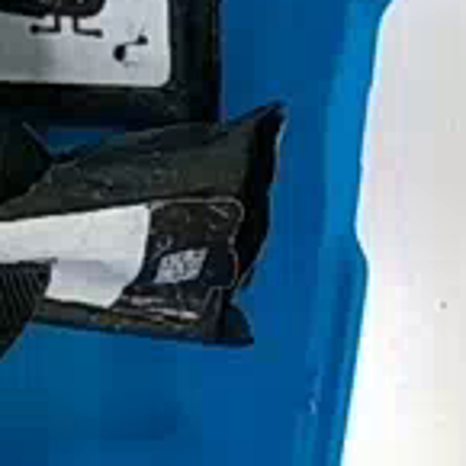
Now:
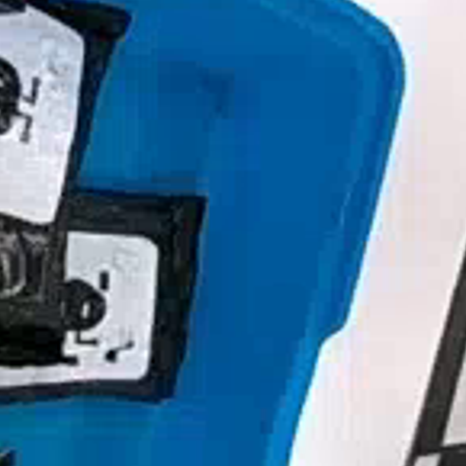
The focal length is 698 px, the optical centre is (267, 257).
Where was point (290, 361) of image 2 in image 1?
[341, 36]
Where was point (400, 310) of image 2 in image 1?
out of view
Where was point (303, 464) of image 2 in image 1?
[406, 259]
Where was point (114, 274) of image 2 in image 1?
out of view
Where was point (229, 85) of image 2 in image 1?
out of view
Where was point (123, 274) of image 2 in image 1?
out of view
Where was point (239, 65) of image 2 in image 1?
out of view
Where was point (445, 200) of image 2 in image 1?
out of view
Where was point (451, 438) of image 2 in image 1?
out of view
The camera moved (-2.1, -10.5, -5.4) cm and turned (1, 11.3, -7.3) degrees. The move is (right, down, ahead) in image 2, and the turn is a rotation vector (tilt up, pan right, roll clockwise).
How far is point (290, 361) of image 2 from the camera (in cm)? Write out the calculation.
Same point in image 1: (341, 36)
Lens distortion: small
Without the rotation = (341, 36) rotated by (-1, -11.3, 7.3) degrees = (230, 53)
Disparity in y = 53 - 361 = -308 px
Pixels from centre = 53 - 257 = -204 px
Depth = (focal length × move down - pixels from centre × move ahead) / disparity = (698 × (-10.5) - (-204) × (-5.4)) / (-308) = (-7329 - 1101.6) / (-308) = -8430.6 / (-308) = 27.4 cm
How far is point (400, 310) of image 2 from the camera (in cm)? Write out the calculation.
Same point in image 1: out of view, so can't triangulate
Depth ≈ 41.4 cm
